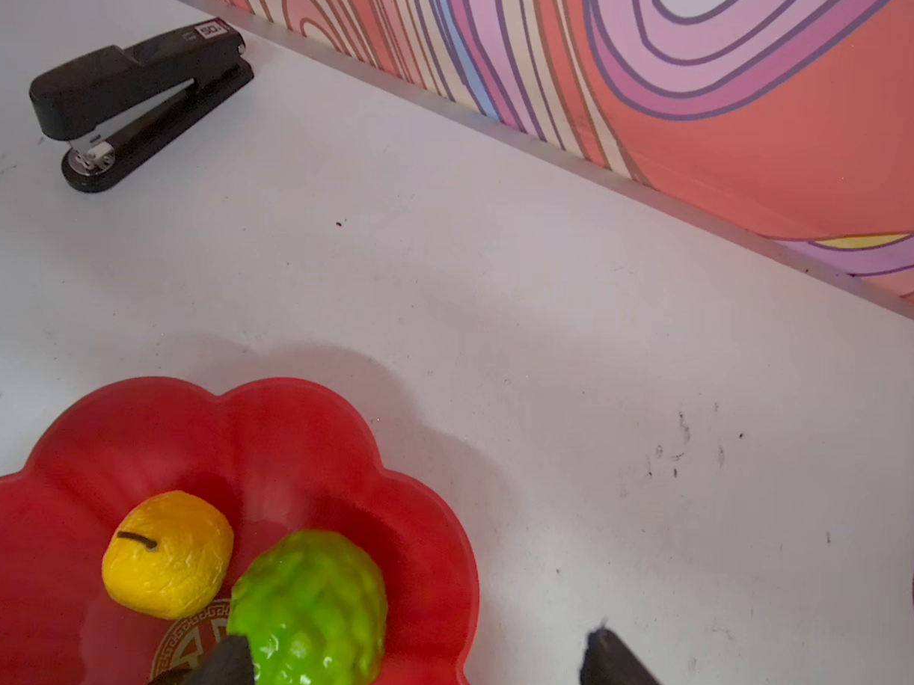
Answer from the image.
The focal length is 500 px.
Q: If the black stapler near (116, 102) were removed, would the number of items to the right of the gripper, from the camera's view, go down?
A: No.
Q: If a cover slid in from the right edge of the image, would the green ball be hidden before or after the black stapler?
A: Before.
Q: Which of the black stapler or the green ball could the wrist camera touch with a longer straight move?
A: The black stapler.
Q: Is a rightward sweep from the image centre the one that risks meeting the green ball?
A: No.
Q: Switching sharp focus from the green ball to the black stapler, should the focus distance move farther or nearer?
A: Farther.
